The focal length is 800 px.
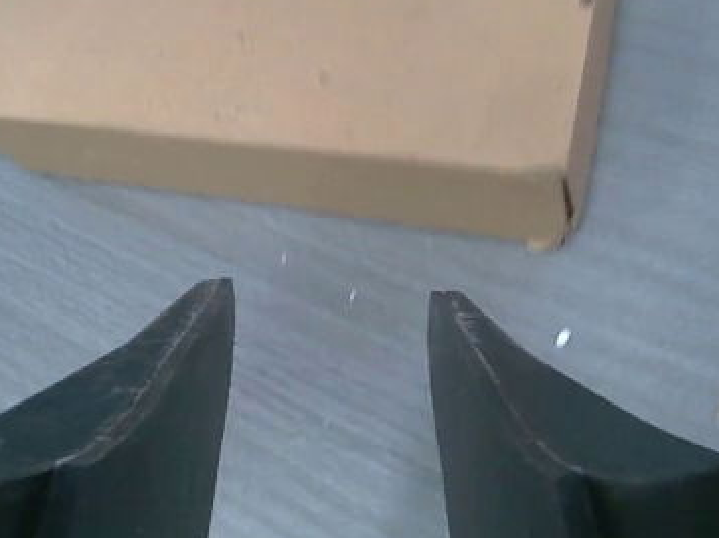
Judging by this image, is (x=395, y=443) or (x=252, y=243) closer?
(x=395, y=443)

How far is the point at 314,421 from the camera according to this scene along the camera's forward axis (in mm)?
301

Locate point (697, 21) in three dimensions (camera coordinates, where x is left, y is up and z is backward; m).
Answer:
(-0.132, 0.097, -0.305)

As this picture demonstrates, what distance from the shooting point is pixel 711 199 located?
11.16 inches

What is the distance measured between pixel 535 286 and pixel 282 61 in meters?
0.123

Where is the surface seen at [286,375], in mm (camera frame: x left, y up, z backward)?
(28, -41, -309)

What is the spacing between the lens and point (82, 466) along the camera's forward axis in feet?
0.230

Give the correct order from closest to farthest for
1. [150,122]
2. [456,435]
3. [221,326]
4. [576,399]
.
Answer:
[576,399] < [456,435] < [221,326] < [150,122]

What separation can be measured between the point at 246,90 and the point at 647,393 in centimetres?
17.4

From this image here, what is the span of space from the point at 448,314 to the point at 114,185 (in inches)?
10.42

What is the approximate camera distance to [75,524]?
67mm

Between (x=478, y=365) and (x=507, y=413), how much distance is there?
0.056 ft

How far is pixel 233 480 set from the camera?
0.991 feet

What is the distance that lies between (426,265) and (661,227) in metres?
0.086

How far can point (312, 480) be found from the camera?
0.964 ft

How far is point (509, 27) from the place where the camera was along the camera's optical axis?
25.8cm

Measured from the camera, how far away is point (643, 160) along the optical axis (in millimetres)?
295

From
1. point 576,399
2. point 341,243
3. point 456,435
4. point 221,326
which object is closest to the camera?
point 576,399

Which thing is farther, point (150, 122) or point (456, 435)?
point (150, 122)

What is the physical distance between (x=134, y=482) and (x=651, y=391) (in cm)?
22.2

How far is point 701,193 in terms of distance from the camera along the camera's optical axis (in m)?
0.285

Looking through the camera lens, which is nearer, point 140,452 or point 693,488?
point 693,488

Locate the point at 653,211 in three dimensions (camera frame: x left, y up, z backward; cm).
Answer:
(-10.6, 2.1, -28.8)
